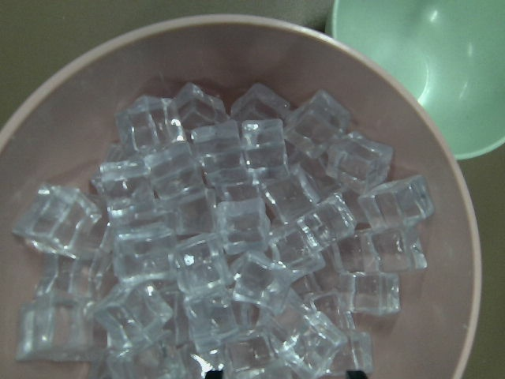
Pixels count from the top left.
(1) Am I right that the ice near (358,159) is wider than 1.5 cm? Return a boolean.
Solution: True
